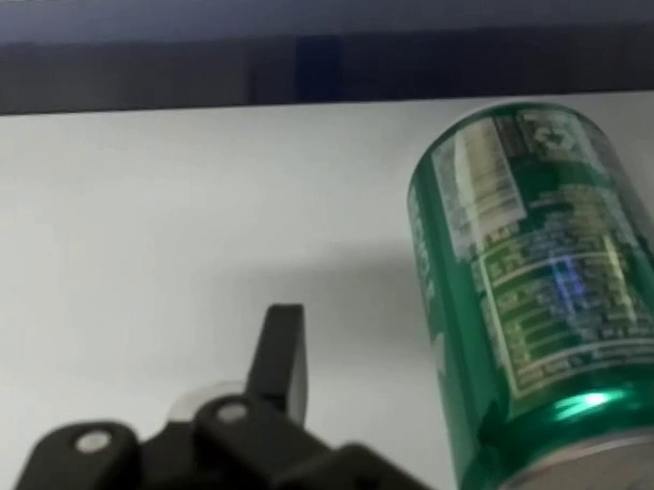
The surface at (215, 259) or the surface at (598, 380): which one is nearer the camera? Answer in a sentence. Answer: The surface at (598, 380) is closer.
